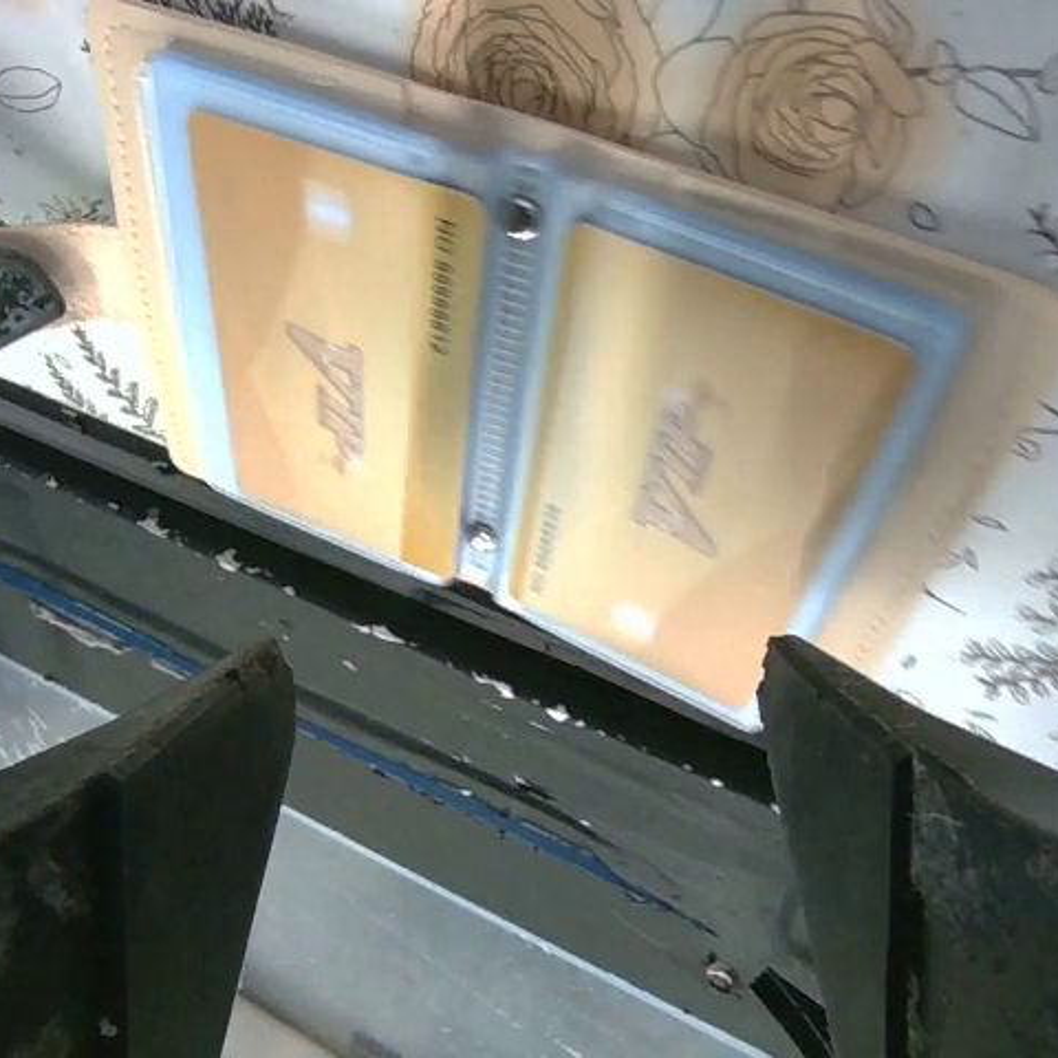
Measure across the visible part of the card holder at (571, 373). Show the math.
True size: about 16.1 cm
Opposite edges: (133, 254), (955, 528)
Size in pixels = sqrt((955 - 133)^2 + (528 - 254)^2) = 866 px
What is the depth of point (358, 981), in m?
0.438
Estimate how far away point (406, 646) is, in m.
0.246
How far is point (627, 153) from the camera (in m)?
0.139
